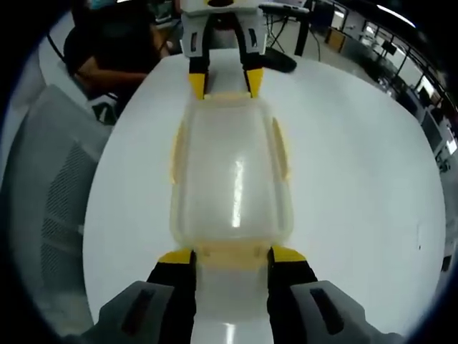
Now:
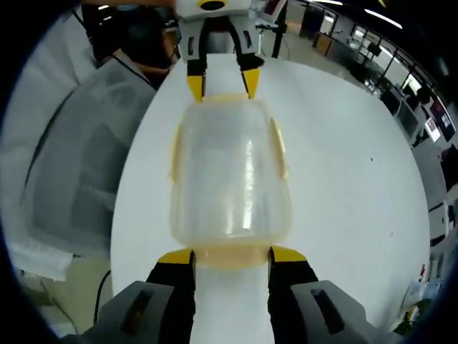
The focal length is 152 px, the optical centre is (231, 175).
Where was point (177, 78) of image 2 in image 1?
[141, 105]
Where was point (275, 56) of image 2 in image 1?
[299, 51]
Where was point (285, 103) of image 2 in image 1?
[348, 177]
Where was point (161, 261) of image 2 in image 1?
on the gripper
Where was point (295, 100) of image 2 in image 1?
[360, 163]
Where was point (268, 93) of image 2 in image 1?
[317, 149]
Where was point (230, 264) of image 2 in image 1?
moved
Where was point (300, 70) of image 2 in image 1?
[345, 83]
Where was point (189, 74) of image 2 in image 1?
moved
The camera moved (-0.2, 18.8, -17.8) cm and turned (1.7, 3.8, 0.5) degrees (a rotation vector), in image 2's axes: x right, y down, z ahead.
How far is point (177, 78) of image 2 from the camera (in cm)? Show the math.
In image 1: (141, 105)
Lens distortion: too large to triangulate
Estimated depth: about 37.4 cm
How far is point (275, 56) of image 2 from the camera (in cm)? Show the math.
In image 1: (299, 51)
Lens distortion: too large to triangulate
Estimated depth: about 64.2 cm
